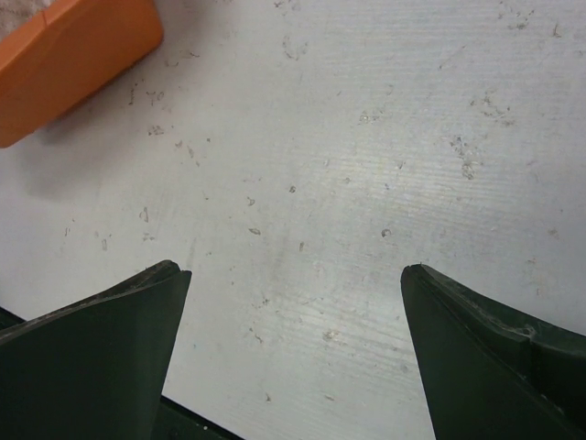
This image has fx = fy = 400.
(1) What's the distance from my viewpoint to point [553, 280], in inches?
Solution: 8.6 inches.
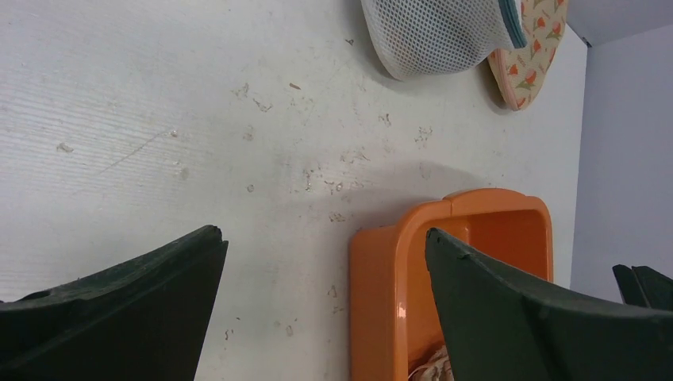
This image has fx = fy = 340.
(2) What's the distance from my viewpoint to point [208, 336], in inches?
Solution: 11.4 inches.
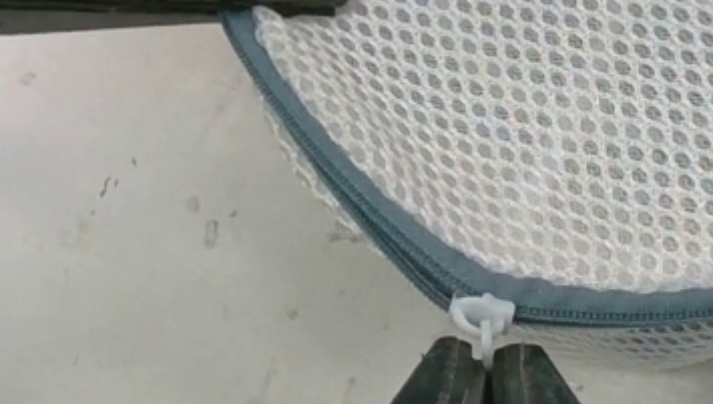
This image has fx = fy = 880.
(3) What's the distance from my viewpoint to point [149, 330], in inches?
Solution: 13.5 inches.
